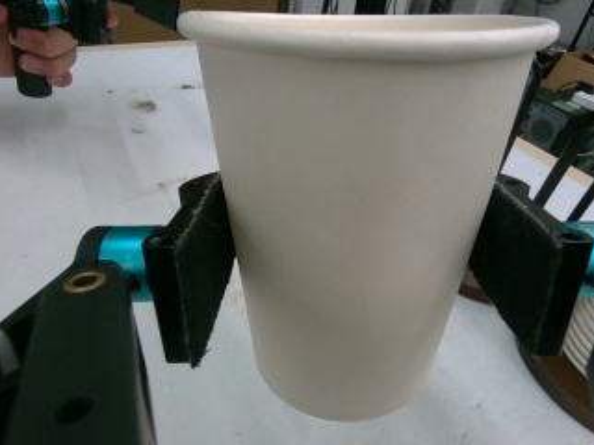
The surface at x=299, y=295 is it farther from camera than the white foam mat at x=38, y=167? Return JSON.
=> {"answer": false}
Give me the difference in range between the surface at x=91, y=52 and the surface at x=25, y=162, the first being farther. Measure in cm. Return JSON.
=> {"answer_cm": 19.1}
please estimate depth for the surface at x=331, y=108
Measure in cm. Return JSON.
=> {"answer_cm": 6.1}
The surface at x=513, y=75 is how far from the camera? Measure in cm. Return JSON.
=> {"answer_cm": 6.3}
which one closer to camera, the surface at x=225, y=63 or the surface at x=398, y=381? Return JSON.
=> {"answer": "surface at x=225, y=63"}
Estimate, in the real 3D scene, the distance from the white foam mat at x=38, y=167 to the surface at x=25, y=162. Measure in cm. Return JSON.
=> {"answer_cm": 1.4}
